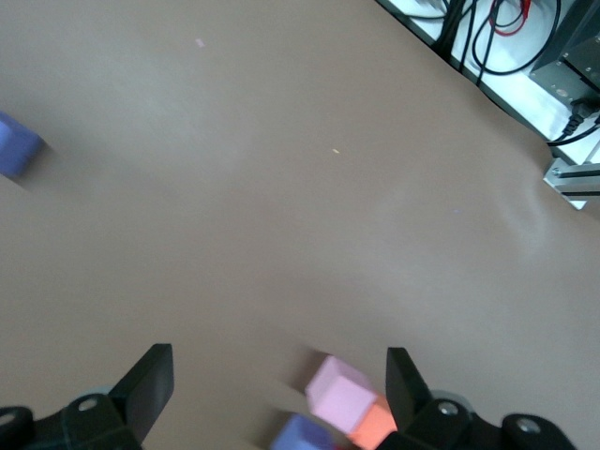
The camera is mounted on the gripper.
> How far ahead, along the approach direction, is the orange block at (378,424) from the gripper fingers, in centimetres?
29.2cm
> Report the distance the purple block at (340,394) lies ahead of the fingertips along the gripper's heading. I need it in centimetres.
28.7cm
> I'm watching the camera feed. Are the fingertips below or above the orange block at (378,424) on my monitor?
above
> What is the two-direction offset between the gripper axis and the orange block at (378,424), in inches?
4.3in to the right, 8.7in down
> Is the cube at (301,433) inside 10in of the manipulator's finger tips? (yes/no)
no
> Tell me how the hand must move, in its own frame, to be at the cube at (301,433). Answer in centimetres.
0.8cm to the right, 23.7cm down, 29.7cm forward
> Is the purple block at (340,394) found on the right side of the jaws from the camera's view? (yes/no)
yes
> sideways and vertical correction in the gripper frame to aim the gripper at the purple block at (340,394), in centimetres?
5.8cm to the right, 17.6cm down
